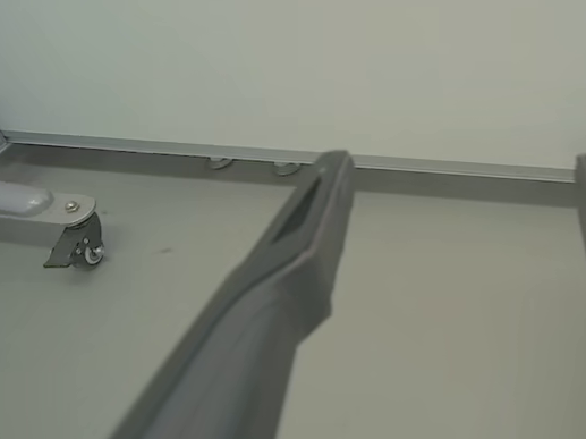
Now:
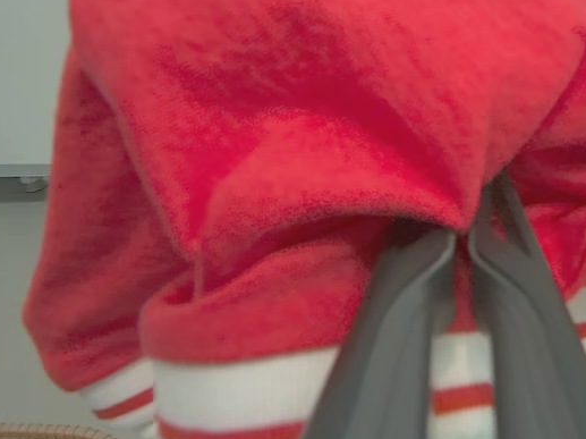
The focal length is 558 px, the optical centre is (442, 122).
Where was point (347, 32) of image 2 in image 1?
out of view
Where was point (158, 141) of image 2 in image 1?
moved
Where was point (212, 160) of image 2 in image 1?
moved
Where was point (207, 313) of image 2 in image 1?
moved
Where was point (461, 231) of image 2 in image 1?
moved
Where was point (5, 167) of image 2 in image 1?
[258, 152]
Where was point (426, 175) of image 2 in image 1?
out of view
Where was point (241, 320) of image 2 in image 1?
moved
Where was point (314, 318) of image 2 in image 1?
out of view
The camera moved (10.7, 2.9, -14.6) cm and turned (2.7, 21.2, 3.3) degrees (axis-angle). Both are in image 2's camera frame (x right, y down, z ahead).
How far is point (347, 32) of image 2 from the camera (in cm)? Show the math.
Match in image 1: out of view, so can't triangulate
Depth by eye ≈ 8.7 cm
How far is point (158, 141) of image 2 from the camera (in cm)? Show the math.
Match in image 1: it moved, so can't triangulate
Depth by eye ≈ 8.3 cm
